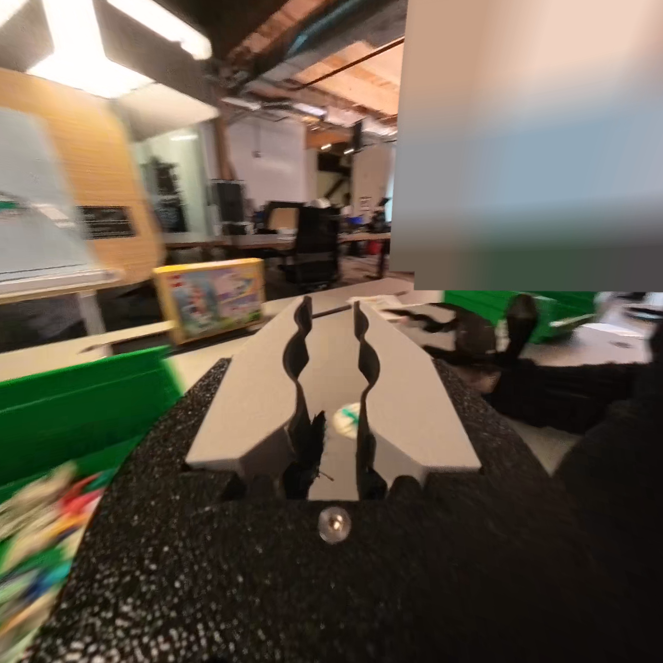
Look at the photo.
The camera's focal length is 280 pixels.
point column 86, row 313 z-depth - 15.0 inches
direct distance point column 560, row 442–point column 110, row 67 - 27.7 inches
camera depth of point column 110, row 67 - 12.8 inches
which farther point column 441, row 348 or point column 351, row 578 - point column 441, row 348
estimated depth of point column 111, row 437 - 12.0 inches
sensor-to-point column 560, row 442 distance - 13.6 inches
